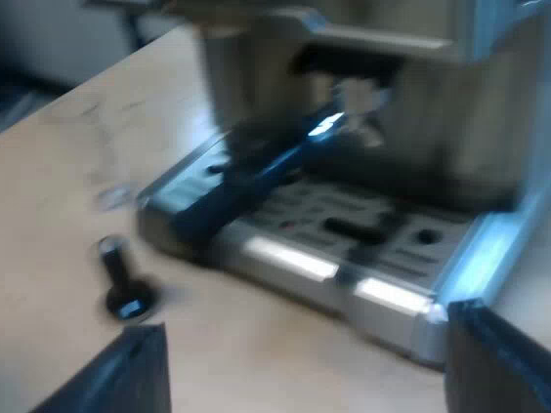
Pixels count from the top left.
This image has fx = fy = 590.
camera-to-dark handle at pixel [252, 177] distance: 37 centimeters.
camera range to the espresso machine at pixel [384, 94]: 41 centimeters.
the tamper depth (from camera): 50 centimeters.
real distance the spot at [97, 5] to the spot at [395, 369]: 35 centimeters.
pixel of the drip tray: [364, 221]
